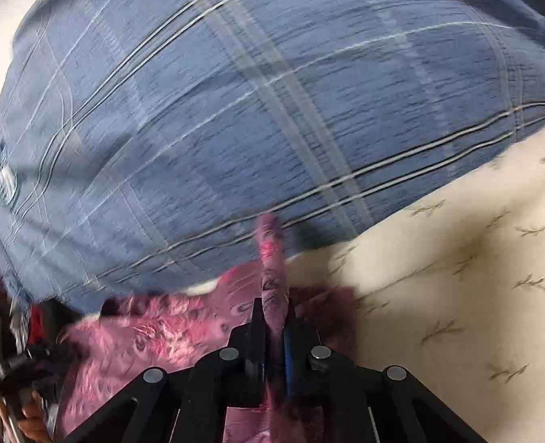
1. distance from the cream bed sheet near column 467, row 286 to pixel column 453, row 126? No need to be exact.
95mm.
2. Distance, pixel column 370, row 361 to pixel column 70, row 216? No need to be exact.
280mm.
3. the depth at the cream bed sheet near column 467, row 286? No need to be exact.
108mm.
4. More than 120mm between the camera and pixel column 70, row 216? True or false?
True.
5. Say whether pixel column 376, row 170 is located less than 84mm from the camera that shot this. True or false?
False.
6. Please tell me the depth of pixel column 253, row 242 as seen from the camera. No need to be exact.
170mm.
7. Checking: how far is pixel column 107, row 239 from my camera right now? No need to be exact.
189mm.
